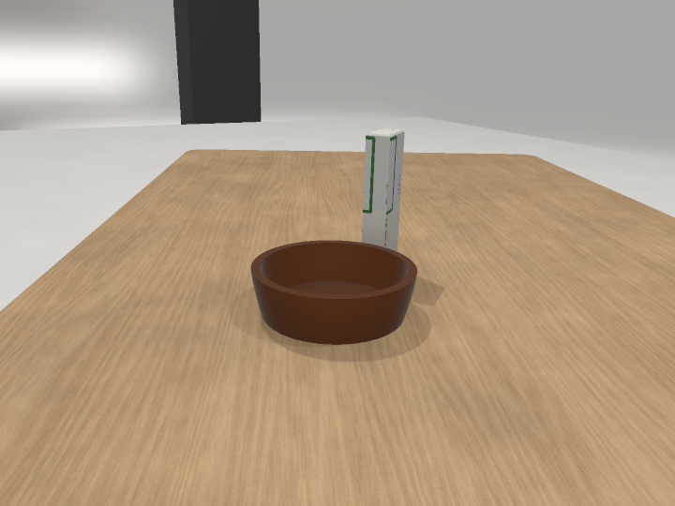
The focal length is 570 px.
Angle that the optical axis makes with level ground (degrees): 19
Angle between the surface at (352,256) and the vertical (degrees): 9
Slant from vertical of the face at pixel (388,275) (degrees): 11
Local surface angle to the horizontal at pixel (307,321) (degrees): 78
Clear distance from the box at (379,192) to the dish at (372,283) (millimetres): 6
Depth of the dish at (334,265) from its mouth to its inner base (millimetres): 17
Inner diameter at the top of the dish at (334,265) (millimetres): 60
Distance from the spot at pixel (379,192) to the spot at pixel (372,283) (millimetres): 41
